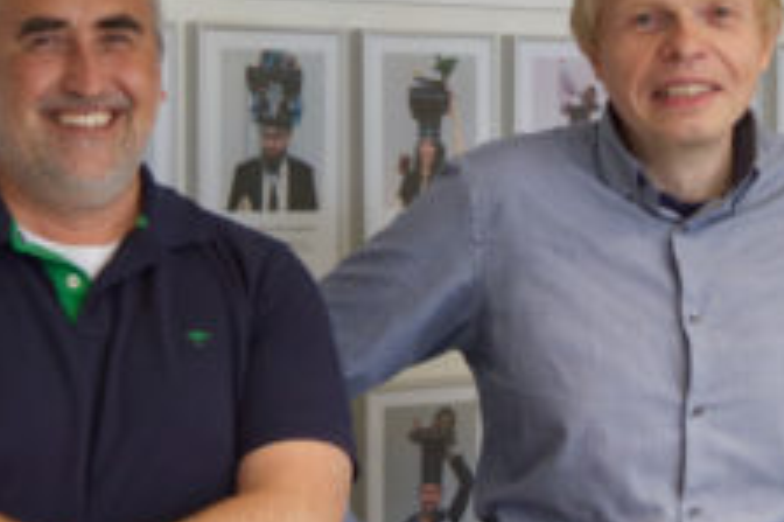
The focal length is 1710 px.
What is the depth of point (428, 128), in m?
2.270
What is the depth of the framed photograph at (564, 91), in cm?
238.3
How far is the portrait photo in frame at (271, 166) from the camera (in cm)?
216.4
